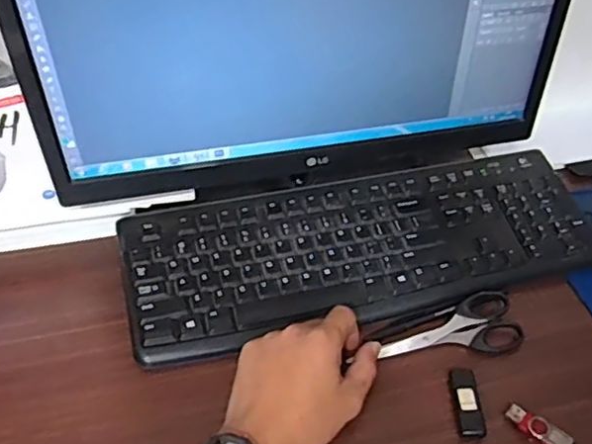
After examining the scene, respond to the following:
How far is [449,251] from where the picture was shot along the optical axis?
59.1 centimetres

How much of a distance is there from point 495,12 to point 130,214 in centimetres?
37.3

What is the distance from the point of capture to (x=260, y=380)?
461mm

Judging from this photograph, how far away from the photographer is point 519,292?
0.59 meters

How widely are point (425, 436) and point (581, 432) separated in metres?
0.12

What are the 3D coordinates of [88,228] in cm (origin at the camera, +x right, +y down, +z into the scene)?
(-19.2, 0.7, 61.0)

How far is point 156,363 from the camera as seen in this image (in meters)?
0.53

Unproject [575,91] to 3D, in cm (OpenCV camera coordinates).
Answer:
(41.4, -19.3, 92.6)

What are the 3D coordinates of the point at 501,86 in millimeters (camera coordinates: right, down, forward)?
(192, -126, 589)

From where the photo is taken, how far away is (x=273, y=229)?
0.60m

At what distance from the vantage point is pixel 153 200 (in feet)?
1.96

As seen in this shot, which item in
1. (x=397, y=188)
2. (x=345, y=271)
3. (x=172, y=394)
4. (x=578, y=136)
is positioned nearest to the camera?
(x=172, y=394)

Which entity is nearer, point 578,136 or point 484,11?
point 484,11

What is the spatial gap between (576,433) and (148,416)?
33.4cm

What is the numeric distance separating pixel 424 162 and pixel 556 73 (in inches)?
15.53

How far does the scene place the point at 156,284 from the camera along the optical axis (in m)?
0.56

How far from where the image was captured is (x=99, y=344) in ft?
1.81

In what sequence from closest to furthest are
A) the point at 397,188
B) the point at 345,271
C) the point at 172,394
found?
the point at 172,394, the point at 345,271, the point at 397,188

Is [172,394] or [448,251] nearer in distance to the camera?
[172,394]

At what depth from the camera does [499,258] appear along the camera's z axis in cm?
59.4

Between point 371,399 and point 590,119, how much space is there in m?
0.63

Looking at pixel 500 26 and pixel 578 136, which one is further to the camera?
pixel 578 136

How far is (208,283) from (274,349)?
0.369 feet
